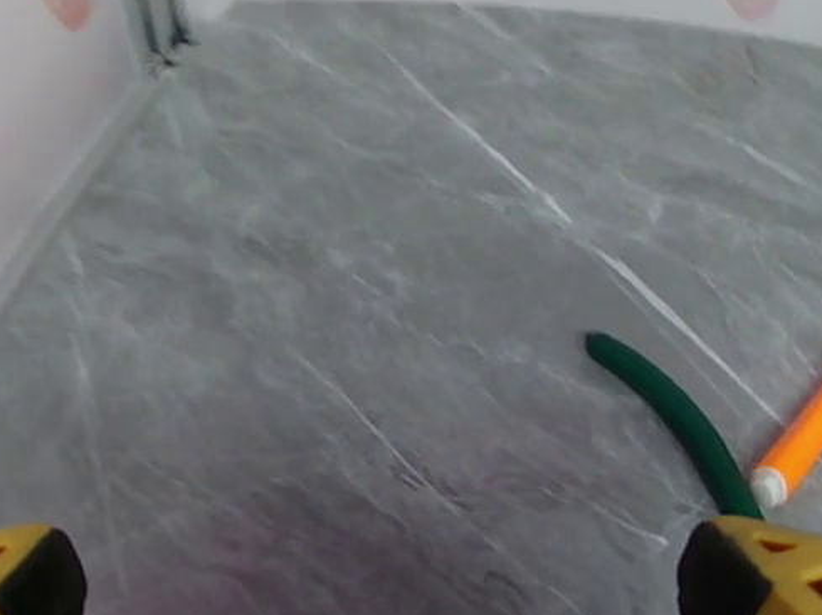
Could you tell me how far to the left or right the orange marker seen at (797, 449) is from the fingers, in inches? Count left as positive.
-5.3
Does the TCP fall short of the orange marker after 6 inches along its heading?
No.
